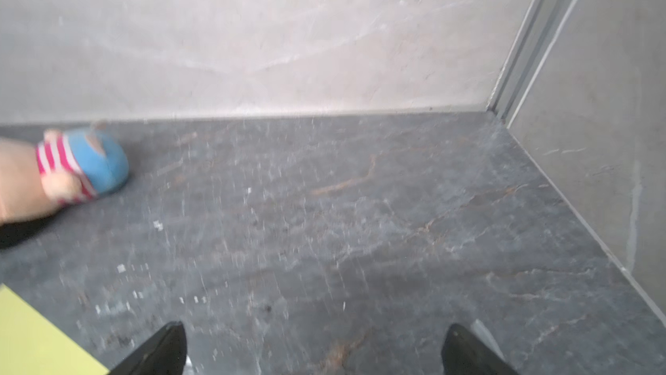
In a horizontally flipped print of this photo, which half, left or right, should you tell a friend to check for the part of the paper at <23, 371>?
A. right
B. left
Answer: A
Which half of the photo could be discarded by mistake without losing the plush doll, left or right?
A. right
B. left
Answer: A
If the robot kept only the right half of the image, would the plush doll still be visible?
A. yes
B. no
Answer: B
